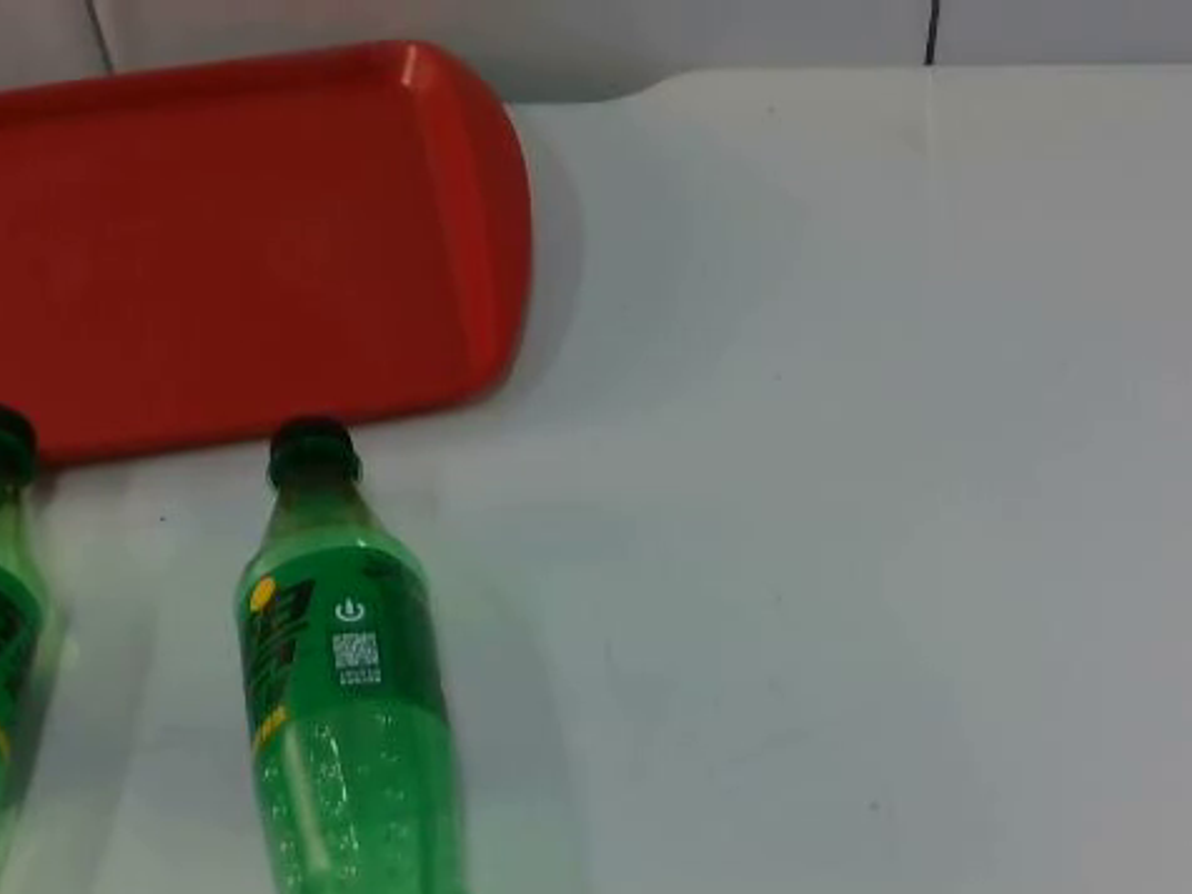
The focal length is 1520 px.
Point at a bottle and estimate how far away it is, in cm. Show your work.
Pixel: (354, 757)
Edges: (256, 773), (451, 758)
Size in pixels = √((451 - 256)² + (773 - 758)²) = 196 px
Actual size ≈ 5.4 cm
Depth = focal length × actual size / size in pixels = 1520 × 5.4 / 196 = 41.9 cm
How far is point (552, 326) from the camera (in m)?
0.615
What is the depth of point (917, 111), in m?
0.697
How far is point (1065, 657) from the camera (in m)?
0.495
